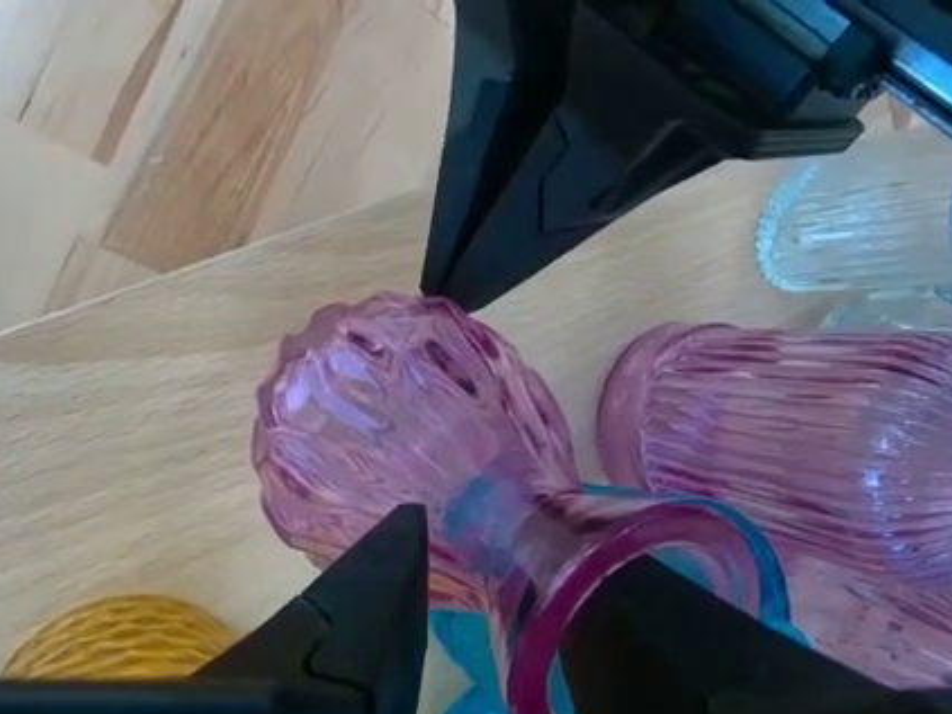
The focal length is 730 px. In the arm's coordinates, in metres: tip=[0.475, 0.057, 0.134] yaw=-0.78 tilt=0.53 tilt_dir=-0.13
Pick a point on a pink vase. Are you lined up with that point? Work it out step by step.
Pink vase: at (887, 447)
Spot straight below the gripper: (502, 539)
Error right in the picture ~ 0.107 m
Error up in the picture ~ 0.010 m
Picture right, in the arm's axes = (cos(yaw), sin(yaw)) = (cos(-0.78), sin(-0.78)) = (0.711, -0.703)
Picture up, in the arm's axes = (-sin(yaw), cos(yaw)) = (0.703, 0.711)
Move = error right * picture right + error up * picture up = 0.107 * (0.711, -0.703) + 0.010 * (0.703, 0.711) = (0.083, -0.068) m
Goal = tip + move = (0.475, 0.057) + (0.083, -0.068) = (0.558, -0.011) m
Length of the move = sqrt(0.083**2 + (-0.068)**2) = 0.107 m
Lined up (within 0.02 m)? 0.107 >= 0.02, so no
